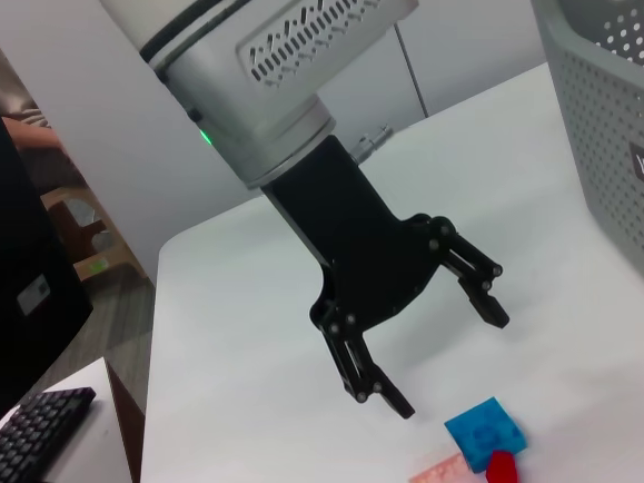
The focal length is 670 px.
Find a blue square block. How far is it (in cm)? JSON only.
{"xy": [484, 430], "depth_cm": 35.9}
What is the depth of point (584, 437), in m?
0.344
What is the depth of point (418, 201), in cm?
60.6
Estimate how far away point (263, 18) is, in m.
0.290
